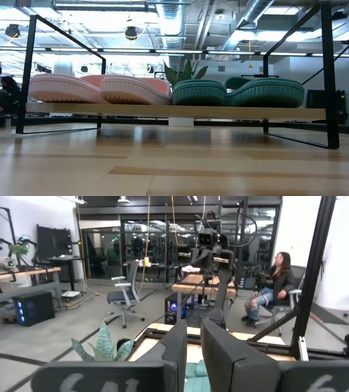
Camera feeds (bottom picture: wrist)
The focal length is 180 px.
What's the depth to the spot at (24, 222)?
The depth is 3526 mm.

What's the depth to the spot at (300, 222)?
The depth is 4028 mm.

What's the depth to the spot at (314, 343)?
The depth is 2493 mm.

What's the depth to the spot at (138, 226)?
The depth is 5094 mm.

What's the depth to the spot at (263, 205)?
The depth is 4373 mm.

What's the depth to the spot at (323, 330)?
The depth is 2897 mm.

